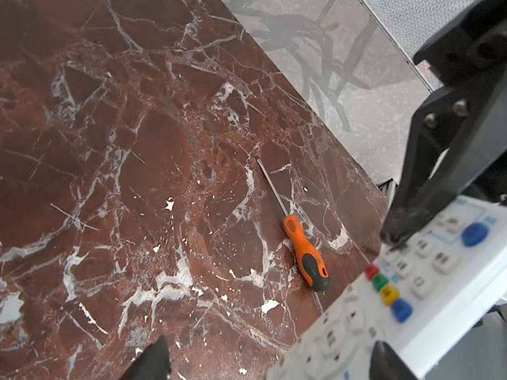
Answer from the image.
Query: In a left-right flipped copy of this image, is the white remote near (421, 295) to the right or left of the gripper?
Result: left
Query: Would shoving the white remote near (421, 295) leftward bring it closer to the middle of the picture?
Result: yes
